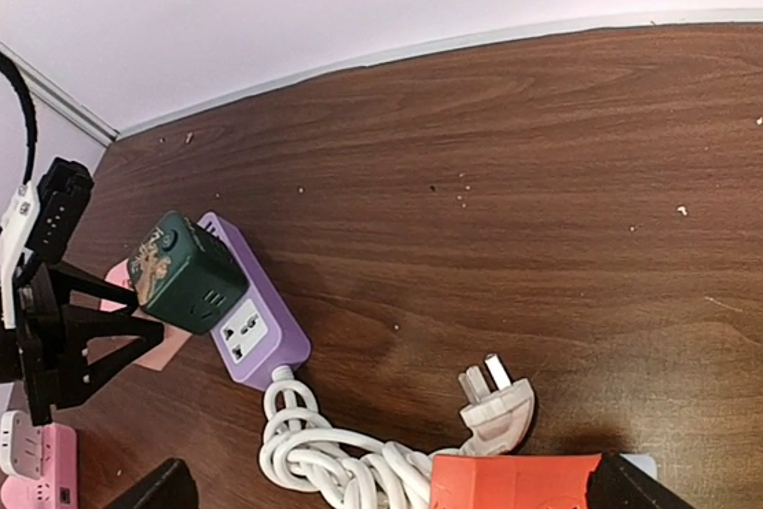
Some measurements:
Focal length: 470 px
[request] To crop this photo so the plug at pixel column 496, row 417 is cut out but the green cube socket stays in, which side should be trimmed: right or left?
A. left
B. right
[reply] B. right
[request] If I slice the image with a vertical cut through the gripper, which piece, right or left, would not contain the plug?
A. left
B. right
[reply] A. left
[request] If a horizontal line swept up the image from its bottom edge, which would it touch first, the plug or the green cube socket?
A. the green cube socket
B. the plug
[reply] B. the plug
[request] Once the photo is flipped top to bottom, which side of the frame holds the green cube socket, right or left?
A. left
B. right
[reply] A. left
